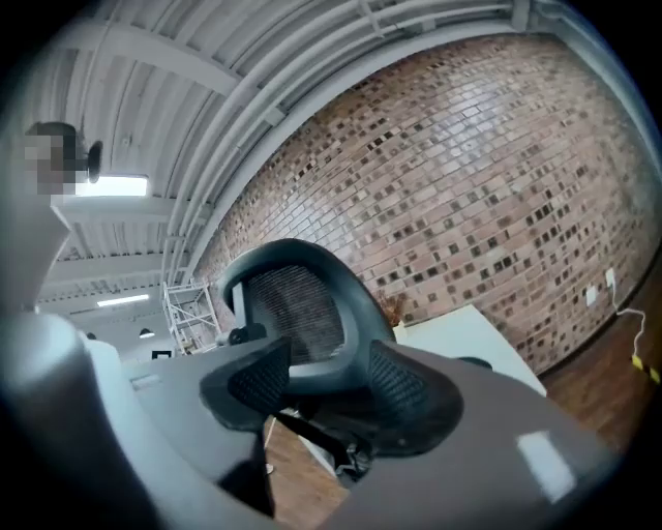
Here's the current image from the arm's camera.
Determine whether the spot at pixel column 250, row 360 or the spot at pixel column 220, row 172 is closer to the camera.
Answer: The spot at pixel column 250, row 360
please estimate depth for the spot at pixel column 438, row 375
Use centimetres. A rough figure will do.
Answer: About 5 centimeters
